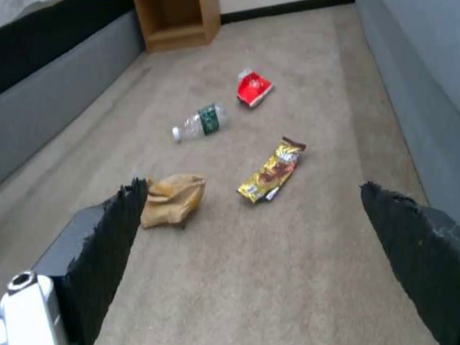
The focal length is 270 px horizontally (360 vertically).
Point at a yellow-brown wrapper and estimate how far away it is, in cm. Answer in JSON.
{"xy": [273, 170], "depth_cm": 68.4}
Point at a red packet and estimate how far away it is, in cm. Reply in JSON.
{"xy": [253, 88], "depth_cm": 95.2}
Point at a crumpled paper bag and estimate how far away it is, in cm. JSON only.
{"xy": [171, 199], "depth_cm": 62.0}
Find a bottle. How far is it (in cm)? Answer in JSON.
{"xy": [201, 122], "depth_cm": 85.7}
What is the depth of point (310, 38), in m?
1.29
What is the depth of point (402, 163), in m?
0.63
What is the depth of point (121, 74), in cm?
146.6
